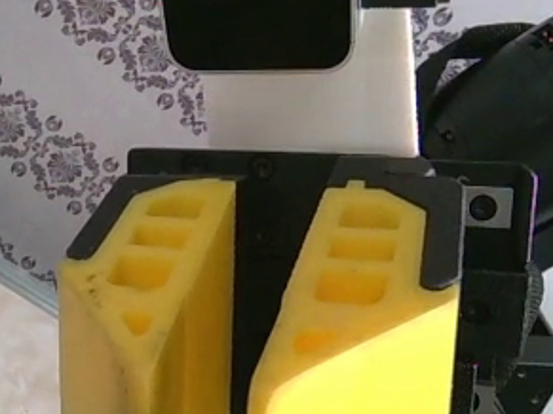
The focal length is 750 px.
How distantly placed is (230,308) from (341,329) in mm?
48

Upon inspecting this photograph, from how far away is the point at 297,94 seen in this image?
0.576 feet

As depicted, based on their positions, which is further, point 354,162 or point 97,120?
point 97,120

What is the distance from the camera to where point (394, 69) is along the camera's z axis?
0.558 ft

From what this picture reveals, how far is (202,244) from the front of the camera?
134mm

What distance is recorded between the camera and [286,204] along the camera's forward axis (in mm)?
172

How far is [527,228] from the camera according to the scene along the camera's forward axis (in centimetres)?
17.9

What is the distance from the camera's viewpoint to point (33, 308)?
0.594 meters

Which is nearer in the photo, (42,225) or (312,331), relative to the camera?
(312,331)

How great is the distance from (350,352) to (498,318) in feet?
0.266

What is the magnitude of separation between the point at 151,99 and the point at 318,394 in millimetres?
535

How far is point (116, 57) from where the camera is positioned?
0.594 m

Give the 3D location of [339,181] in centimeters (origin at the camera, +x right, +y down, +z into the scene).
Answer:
(1.2, -0.5, 15.7)

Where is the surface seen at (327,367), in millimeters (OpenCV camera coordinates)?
(7, 22, 102)

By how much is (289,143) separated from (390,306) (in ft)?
0.247

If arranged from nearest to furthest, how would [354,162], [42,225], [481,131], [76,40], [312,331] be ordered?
1. [312,331]
2. [354,162]
3. [481,131]
4. [76,40]
5. [42,225]

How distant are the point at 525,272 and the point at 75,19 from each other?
1.577ft

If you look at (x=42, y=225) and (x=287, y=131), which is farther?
(x=42, y=225)

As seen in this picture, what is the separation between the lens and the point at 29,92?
60.3 centimetres

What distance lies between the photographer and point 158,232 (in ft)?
0.452

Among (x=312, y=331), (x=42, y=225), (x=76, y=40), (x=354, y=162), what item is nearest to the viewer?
(x=312, y=331)

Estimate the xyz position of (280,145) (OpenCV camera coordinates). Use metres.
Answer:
(0.000, -0.015, 0.181)

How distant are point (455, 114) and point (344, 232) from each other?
0.388ft
